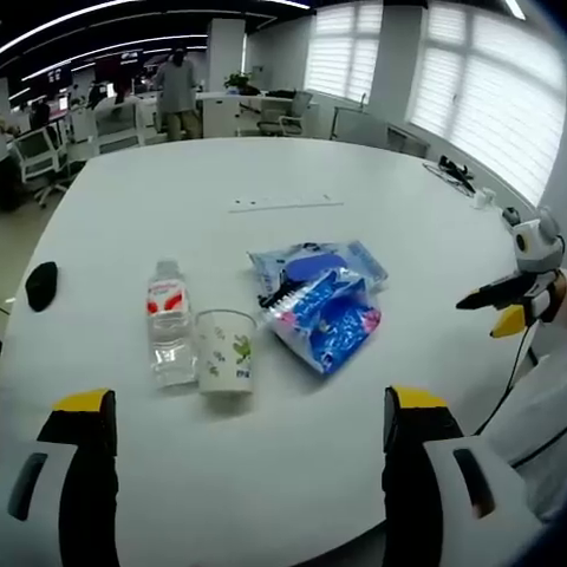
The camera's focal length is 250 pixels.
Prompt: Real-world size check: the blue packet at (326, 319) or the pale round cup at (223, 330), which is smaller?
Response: The pale round cup

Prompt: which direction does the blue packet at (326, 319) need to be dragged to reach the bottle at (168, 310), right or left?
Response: Left

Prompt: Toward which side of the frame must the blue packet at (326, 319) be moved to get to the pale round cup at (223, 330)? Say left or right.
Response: Left

